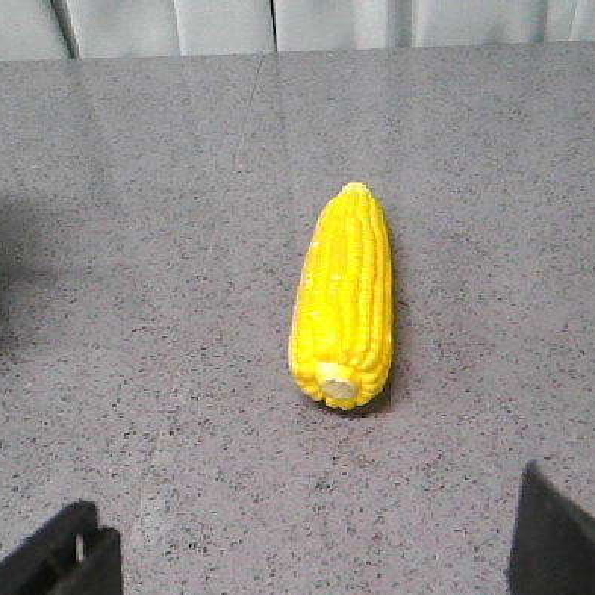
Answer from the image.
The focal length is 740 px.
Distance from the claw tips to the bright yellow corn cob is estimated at 0.236 metres.
